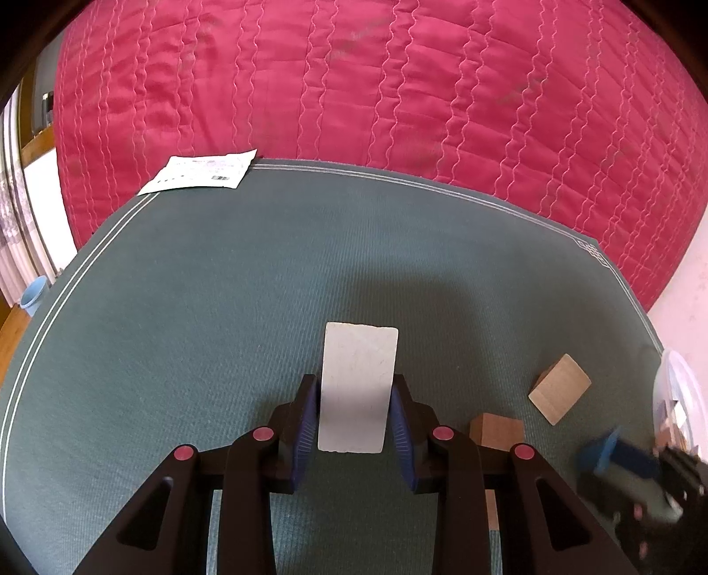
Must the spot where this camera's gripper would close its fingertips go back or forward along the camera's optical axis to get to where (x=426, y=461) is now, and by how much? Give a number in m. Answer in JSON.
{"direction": "back", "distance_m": 0.061}

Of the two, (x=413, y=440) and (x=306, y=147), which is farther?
(x=306, y=147)

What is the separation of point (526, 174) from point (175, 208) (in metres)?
0.483

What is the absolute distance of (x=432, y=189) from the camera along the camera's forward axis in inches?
12.95

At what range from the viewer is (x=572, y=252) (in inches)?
12.22

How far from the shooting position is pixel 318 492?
99 millimetres

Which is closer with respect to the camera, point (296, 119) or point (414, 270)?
point (414, 270)

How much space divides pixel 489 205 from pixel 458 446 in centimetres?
36.0

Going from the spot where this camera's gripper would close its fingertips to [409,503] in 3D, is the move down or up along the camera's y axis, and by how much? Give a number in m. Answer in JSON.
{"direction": "down", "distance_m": 0.053}

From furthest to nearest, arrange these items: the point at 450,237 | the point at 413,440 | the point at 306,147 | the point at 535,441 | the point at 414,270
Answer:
the point at 306,147, the point at 450,237, the point at 414,270, the point at 535,441, the point at 413,440

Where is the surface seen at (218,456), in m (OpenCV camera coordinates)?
(-0.043, 0.046, 0.069)

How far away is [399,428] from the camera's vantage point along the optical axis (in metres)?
0.091

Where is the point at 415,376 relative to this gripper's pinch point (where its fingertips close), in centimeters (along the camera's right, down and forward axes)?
(3.3, 0.2, 1.6)

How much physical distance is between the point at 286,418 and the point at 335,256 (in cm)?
13.9

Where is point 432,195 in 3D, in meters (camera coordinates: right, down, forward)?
(0.096, -0.145, 0.313)

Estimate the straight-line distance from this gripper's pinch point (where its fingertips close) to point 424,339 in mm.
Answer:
57

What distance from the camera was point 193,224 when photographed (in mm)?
212

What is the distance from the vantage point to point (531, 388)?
149 mm

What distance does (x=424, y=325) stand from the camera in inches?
6.76

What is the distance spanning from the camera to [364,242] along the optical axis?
222 mm

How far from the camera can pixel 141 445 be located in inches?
3.63

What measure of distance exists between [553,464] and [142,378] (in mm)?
246

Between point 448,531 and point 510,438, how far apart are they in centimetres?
9.0

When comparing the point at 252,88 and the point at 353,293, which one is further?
the point at 252,88

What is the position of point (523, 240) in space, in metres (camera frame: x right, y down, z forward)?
(0.209, -0.087, 0.287)

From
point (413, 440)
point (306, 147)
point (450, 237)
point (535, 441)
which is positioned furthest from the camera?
point (306, 147)

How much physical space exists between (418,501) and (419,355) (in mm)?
83
